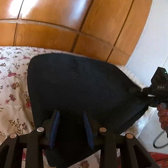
Q: From where this photo was taken, how far away is the black pants at x=76, y=87? No need to be exact. Reply in plain English.
A: 184 mm, roughly.
Q: the depth at pixel x=49, y=94? No need to be exact. Reply in plain English.
A: Close to 150 mm.
Q: Estimate depth: pixel x=99, y=53. No need to be exact. Reply in plain English.
A: About 748 mm.
